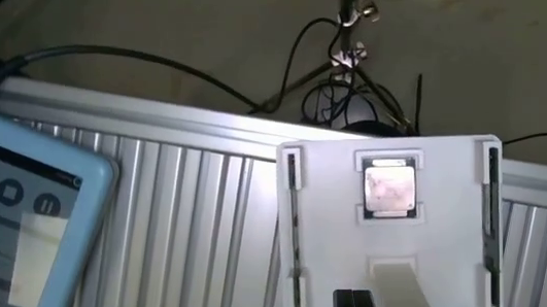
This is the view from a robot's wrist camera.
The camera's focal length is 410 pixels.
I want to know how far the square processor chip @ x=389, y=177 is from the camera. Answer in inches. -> Roughly 14 inches
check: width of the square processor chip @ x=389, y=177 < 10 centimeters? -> Yes
